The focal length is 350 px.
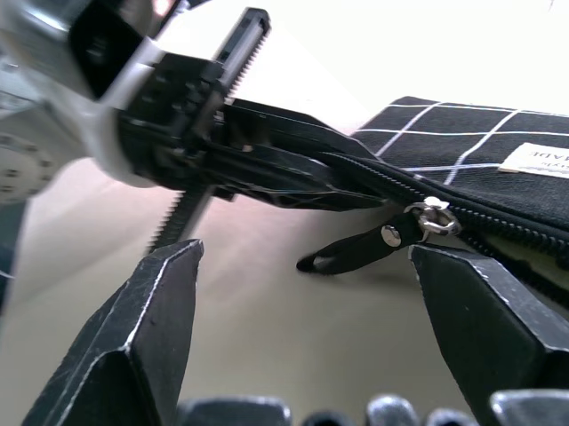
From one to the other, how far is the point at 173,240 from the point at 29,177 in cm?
11.2

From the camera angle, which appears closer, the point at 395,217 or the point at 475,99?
the point at 395,217

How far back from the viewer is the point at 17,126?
6.26 inches

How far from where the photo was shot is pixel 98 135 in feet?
0.463

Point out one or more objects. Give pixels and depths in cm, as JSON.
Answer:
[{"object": "zipper pull strap", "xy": [365, 250], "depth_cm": 13.3}]

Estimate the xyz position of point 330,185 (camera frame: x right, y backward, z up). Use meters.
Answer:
(0.018, -0.127, 0.010)

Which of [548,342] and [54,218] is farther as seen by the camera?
[54,218]

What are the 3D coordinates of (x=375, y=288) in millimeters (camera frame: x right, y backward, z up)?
(40, -148, -32)

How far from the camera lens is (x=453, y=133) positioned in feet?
0.523

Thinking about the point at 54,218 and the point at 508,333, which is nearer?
the point at 508,333

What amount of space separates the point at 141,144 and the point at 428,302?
11.4 cm

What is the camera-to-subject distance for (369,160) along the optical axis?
127 millimetres

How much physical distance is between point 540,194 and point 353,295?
0.253ft

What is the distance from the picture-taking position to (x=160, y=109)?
130 mm

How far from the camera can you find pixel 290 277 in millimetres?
168

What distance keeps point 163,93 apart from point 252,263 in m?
0.092

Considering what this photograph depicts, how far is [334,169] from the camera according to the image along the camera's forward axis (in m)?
0.132

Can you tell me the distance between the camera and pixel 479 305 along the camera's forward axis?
0.070m
